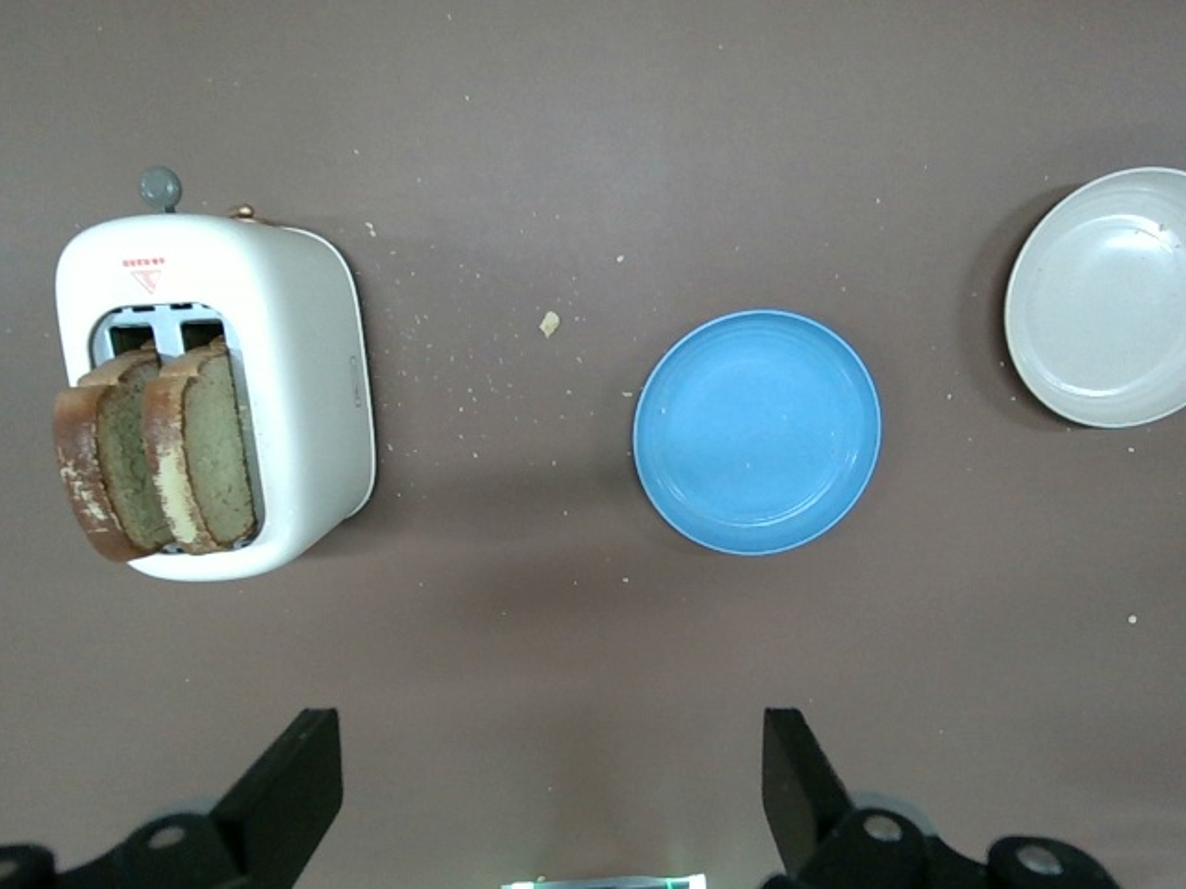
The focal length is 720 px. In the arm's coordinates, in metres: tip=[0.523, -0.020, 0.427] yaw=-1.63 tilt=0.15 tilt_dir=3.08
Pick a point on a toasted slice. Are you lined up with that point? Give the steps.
Toasted slice: pixel (191, 408)
Spot straight below the gripper: (586, 405)
Offset right in the picture: about -0.200 m
Offset up in the picture: about 0.039 m
Picture right, in the arm's axes = (cos(yaw), sin(yaw)) = (cos(-1.63), sin(-1.63)) = (-0.059, -0.998)
Picture up, in the arm's axes = (-sin(yaw), cos(yaw)) = (0.998, -0.059)
Move = offset right * picture right + offset up * picture up = -0.200 * (-0.059, -0.998) + 0.039 * (0.998, -0.059) = (0.051, 0.197) m
New position = tip + move = (0.523, -0.020) + (0.051, 0.197) = (0.574, 0.177) m
Distance to move = sqrt(0.051^2 + 0.197^2) = 0.203 m
Lined up (within 0.02 m)? 0.203 >= 0.02, so no
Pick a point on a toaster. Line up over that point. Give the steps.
Toaster: pixel (171, 278)
Spot straight below the gripper: (586, 405)
Offset right in the picture: about -0.232 m
Offset up in the picture: about 0.105 m
Picture right, in the arm's axes = (cos(yaw), sin(yaw)) = (cos(-1.63), sin(-1.63)) = (-0.059, -0.998)
Picture up, in the arm's axes = (-sin(yaw), cos(yaw)) = (0.998, -0.059)
Move = offset right * picture right + offset up * picture up = -0.232 * (-0.059, -0.998) + 0.105 * (0.998, -0.059) = (0.118, 0.225) m
New position = tip + move = (0.523, -0.020) + (0.118, 0.225) = (0.641, 0.205) m
Distance to move = sqrt(0.118^2 + 0.225^2) = 0.254 m
Already lined up (within 0.02 m)? 0.254 >= 0.02, so no
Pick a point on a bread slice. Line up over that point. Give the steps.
Bread slice: pixel (97, 415)
Spot straight below the gripper: (586, 405)
Offset right in the picture: about -0.242 m
Offset up in the picture: about 0.039 m
Picture right, in the arm's axes = (cos(yaw), sin(yaw)) = (cos(-1.63), sin(-1.63)) = (-0.059, -0.998)
Picture up, in the arm's axes = (-sin(yaw), cos(yaw)) = (0.998, -0.059)
Move = offset right * picture right + offset up * picture up = -0.242 * (-0.059, -0.998) + 0.039 * (0.998, -0.059) = (0.053, 0.239) m
New position = tip + move = (0.523, -0.020) + (0.053, 0.239) = (0.576, 0.219) m
Distance to move = sqrt(0.053^2 + 0.239^2) = 0.245 m
Already lined up (within 0.02 m)? 0.245 >= 0.02, so no
